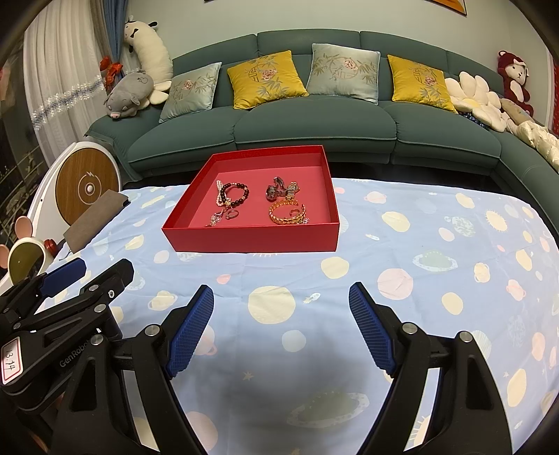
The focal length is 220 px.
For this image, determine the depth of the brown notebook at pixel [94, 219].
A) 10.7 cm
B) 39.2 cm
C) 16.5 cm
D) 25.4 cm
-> B
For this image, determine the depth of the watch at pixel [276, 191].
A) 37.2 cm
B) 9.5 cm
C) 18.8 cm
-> A
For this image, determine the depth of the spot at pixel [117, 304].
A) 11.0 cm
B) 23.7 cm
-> B
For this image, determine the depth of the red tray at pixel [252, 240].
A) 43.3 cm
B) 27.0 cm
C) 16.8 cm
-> B
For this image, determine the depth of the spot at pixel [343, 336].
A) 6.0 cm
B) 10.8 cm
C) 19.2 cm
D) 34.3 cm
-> C
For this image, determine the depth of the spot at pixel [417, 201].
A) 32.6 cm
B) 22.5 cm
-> A
